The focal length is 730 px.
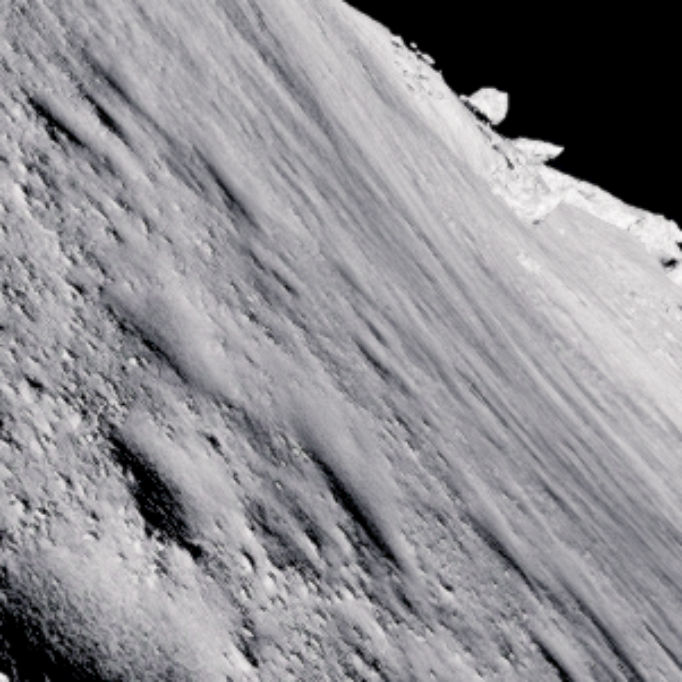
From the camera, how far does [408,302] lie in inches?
476

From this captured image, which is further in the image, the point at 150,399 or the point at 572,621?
the point at 572,621

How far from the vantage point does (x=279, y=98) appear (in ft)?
49.7

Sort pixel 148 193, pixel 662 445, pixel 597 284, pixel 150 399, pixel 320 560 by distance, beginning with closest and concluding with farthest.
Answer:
pixel 150 399, pixel 320 560, pixel 148 193, pixel 662 445, pixel 597 284

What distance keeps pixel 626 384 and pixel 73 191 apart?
3677 centimetres

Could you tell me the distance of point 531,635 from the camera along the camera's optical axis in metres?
6.00

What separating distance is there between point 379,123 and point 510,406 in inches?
853

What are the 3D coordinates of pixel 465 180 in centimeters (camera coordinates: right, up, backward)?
(677, 938, -4295)

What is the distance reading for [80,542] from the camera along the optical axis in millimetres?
2663

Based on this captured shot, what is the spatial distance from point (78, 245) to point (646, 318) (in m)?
53.8

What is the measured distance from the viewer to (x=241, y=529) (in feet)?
11.9

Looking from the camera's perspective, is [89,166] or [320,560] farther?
[89,166]

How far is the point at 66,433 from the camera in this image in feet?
9.80

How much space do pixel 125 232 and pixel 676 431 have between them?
37765mm

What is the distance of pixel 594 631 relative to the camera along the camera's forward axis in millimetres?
7516

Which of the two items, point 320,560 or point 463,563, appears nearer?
point 320,560

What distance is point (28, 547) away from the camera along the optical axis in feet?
8.01

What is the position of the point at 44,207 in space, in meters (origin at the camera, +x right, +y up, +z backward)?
(-1.80, 0.82, -4.12)

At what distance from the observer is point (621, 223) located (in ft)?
252

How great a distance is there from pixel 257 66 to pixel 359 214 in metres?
4.17

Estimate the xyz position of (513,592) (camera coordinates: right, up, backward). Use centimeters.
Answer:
(132, -201, -635)

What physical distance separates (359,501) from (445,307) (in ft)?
35.0

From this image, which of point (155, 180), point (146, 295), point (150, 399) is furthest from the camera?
point (155, 180)
